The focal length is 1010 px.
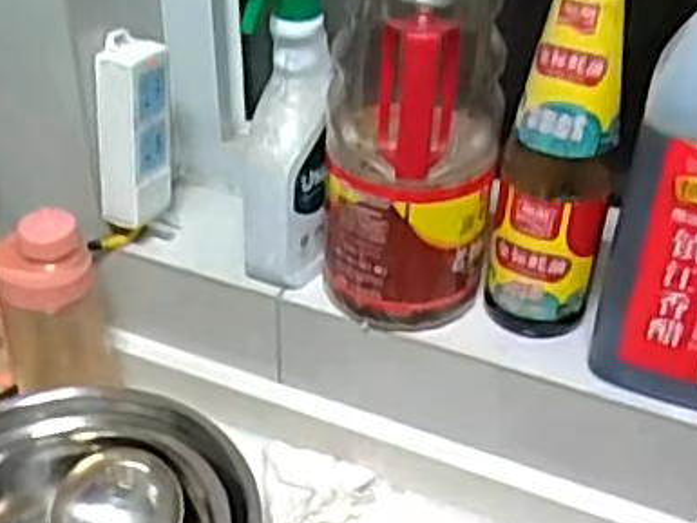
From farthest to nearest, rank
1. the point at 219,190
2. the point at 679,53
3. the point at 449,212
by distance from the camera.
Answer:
the point at 219,190 > the point at 449,212 > the point at 679,53

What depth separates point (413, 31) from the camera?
0.573m

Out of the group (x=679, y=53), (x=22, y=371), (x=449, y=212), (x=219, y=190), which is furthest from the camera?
(x=219, y=190)

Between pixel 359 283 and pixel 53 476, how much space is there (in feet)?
0.808

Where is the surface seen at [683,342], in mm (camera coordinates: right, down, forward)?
(199, 49, 608)

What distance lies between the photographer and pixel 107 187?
2.388ft

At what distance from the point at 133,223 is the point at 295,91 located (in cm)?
16.4

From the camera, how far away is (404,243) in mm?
661

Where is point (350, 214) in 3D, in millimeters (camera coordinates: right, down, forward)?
(1, -30, 651)

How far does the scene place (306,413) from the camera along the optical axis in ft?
2.518

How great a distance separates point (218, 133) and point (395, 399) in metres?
0.258

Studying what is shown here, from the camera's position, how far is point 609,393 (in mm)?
656

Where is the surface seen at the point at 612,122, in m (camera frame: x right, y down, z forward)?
(0.156, -0.082, 0.611)

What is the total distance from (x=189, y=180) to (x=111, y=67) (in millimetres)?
164

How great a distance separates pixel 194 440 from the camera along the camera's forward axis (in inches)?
26.49

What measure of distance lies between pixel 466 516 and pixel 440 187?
0.256 metres

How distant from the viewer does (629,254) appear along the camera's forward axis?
1.996ft

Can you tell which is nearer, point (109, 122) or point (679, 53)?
point (679, 53)

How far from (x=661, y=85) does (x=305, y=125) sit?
0.226 metres

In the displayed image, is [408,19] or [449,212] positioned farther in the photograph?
[449,212]

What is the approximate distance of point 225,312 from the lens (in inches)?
33.54

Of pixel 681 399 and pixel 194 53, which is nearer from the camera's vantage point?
pixel 681 399

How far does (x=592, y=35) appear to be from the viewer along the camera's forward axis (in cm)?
57.6
